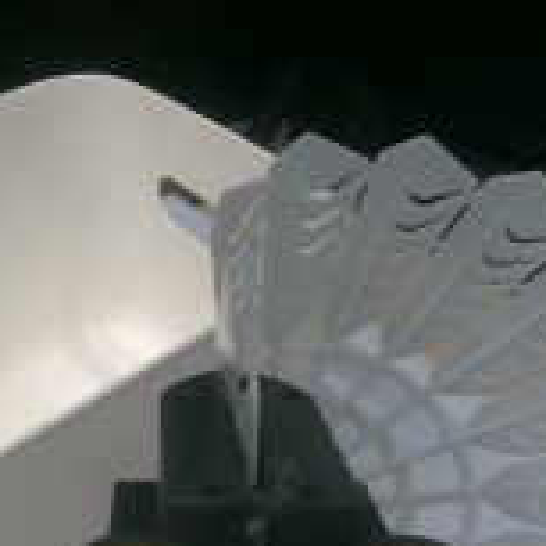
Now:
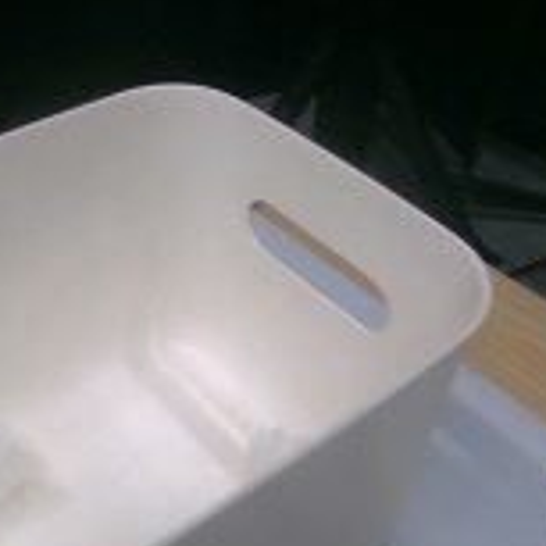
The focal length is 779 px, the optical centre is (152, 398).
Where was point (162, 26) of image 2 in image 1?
[134, 60]
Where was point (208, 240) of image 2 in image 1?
[127, 221]
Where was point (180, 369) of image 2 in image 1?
[115, 349]
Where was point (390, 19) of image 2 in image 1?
[354, 42]
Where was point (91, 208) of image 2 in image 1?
[14, 195]
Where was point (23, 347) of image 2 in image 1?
out of view
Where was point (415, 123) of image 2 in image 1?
[385, 139]
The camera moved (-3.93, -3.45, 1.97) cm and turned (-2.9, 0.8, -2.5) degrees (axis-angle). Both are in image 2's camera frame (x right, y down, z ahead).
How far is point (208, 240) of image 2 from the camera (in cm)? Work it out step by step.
Match in image 1: (127, 221)
Lens distortion: small
Without the rotation = (127, 221) rotated by (2.9, -0.8, 2.5) degrees = (124, 178)
Shift in x = 124 - 208 = -84 px
Pixels from centre = 124 - 152 = -28 px
Depth = (focal length * move right - pixels from centre * move ahead) / shift = (779 * (-3.93) - (-28) * 1.97) / (-84) = (-3061.47 - (-55.16)) / (-84) = -3006.31 / (-84) = 35.8 cm
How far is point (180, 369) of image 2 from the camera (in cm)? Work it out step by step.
Match in image 1: (115, 349)
Lens distortion: small
Without the rotation = (115, 349) rotated by (2.9, -0.8, 2.5) degrees = (107, 307)
Shift in x = 107 - 180 = -73 px
Pixels from centre = 107 - 152 = -45 px
Depth = (focal length * move right - pixels from centre * move ahead) / shift = (779 * (-3.93) - (-45) * 1.97) / (-73) = (-3061.47 - (-88.65)) / (-73) = -2972.82 / (-73) = 40.7 cm
